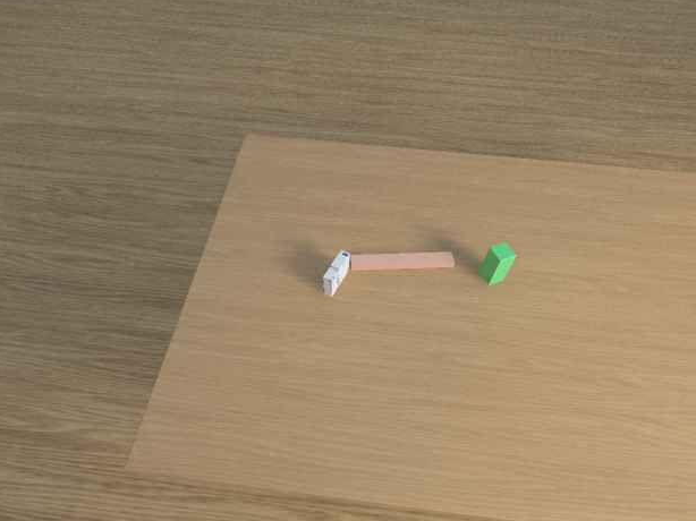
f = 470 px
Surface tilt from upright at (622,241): 90°
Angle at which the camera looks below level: 52°
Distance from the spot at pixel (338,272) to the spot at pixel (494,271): 0.33 m
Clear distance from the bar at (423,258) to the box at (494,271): 0.06 m
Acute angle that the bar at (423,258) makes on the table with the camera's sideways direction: 4°
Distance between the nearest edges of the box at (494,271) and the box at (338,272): 0.29 m
